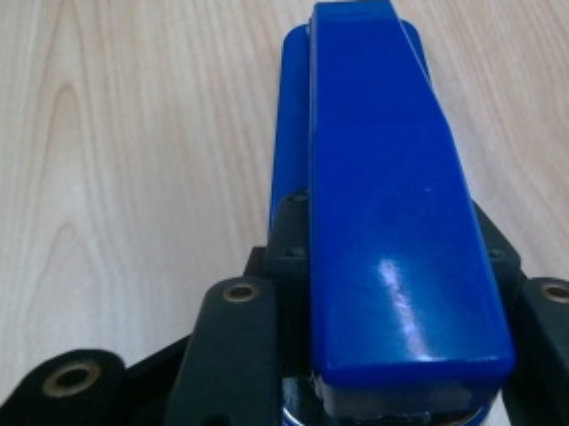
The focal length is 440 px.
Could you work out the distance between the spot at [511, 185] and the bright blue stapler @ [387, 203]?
Approximately 0.075m

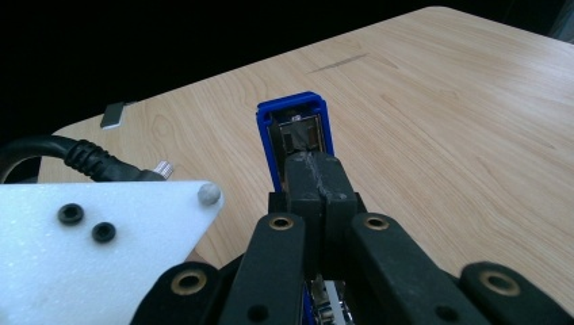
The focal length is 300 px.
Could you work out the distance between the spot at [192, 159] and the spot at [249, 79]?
Approximately 0.146m

